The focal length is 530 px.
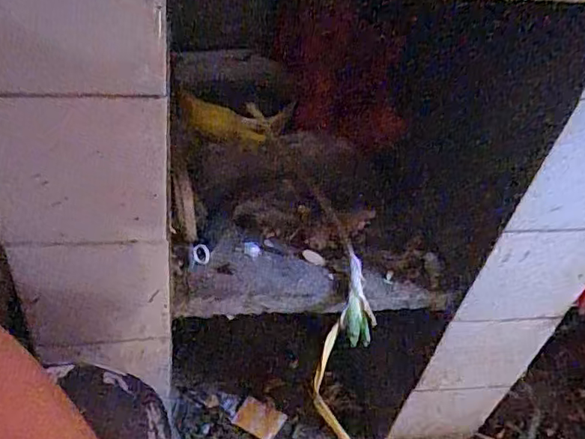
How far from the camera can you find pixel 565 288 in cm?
68.0

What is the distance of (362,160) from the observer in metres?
0.669

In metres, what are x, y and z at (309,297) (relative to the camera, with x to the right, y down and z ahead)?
(0.018, 0.090, 0.623)

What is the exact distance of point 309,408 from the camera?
0.940 metres

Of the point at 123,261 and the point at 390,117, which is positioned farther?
the point at 390,117

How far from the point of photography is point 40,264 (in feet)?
1.587

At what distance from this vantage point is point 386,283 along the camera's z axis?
0.656m

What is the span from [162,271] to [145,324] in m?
0.090

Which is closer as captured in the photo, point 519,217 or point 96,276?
point 96,276

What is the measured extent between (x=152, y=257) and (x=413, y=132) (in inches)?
12.74

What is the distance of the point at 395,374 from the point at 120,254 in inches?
17.46

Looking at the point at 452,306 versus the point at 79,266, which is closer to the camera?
the point at 79,266

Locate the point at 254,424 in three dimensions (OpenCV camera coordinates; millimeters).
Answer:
(-66, 347, 895)

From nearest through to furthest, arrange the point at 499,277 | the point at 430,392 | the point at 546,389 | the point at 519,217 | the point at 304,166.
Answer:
the point at 519,217, the point at 499,277, the point at 304,166, the point at 430,392, the point at 546,389

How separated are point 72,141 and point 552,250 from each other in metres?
0.511

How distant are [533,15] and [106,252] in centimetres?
41.4

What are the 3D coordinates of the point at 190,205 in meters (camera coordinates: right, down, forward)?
(-0.117, -0.016, 0.599)

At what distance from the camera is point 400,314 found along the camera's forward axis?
67.7cm

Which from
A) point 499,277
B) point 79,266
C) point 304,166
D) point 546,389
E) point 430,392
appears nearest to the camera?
point 79,266

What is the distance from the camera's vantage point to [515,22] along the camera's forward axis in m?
0.466

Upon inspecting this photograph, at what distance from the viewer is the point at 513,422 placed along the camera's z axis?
986mm

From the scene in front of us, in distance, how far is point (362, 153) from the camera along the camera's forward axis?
26.09 inches

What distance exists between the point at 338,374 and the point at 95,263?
0.397 m
